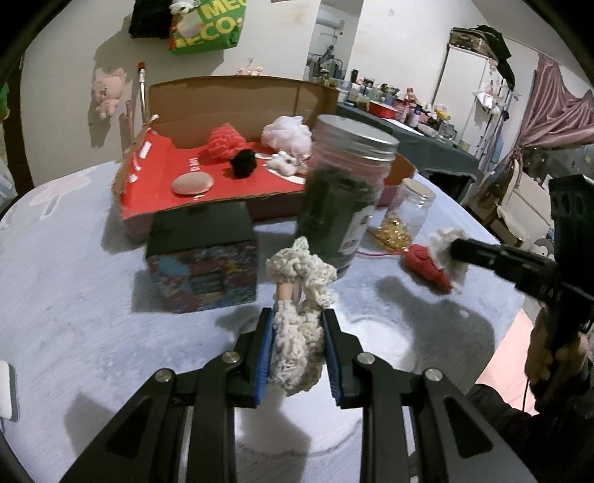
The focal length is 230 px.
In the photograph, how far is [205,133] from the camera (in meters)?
0.349

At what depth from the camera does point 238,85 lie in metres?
0.307

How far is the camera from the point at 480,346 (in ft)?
0.538

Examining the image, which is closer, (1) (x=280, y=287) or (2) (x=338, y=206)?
(1) (x=280, y=287)

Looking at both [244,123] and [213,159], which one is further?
[244,123]

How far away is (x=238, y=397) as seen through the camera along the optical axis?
0.065 meters

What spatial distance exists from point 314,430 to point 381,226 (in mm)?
213

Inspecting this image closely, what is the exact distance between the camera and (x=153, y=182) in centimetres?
22.4

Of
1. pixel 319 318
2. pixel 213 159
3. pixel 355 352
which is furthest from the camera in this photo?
pixel 213 159

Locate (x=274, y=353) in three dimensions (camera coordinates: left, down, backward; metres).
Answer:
(0.010, 0.043, -0.096)

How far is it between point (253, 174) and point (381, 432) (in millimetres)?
316

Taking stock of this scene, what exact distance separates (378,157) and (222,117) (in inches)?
13.71

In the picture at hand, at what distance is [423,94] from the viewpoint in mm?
1365

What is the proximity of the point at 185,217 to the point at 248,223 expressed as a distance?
41 millimetres

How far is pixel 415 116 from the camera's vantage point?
1.108 meters

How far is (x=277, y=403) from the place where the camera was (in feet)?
0.392

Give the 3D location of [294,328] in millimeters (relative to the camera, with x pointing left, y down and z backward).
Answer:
(1, 33, -102)
